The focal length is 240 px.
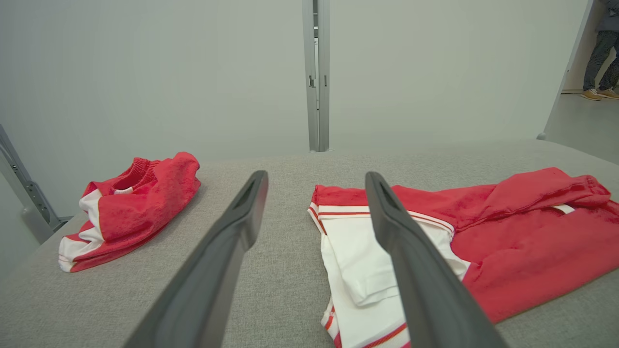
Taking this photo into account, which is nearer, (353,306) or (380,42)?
(353,306)

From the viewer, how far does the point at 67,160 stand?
0.772 m

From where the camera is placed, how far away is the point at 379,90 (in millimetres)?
810

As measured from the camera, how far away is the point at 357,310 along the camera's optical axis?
202mm

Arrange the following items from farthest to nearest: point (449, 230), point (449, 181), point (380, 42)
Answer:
1. point (380, 42)
2. point (449, 181)
3. point (449, 230)

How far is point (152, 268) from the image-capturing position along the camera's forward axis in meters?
0.265

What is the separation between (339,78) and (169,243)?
2.225ft

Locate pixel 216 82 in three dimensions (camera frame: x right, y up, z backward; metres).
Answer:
(-0.286, 0.263, -0.735)

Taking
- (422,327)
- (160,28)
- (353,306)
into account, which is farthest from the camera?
(160,28)

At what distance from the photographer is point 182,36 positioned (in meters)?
0.668

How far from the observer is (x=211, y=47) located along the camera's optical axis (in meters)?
0.691

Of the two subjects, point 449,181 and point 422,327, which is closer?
point 422,327

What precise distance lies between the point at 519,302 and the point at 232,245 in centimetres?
27.4

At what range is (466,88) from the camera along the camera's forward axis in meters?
0.846

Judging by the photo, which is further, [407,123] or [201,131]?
[407,123]

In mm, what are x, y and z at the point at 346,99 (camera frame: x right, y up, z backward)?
(128, 229, -811)

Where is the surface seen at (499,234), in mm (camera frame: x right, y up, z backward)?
(227, -81, -275)

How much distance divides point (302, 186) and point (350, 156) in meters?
0.161

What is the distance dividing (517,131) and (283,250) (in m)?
1.156

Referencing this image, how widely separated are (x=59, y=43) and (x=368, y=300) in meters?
0.991

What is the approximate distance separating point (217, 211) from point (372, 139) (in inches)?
26.84

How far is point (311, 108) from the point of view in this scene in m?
0.810

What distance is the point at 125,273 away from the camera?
0.260 m
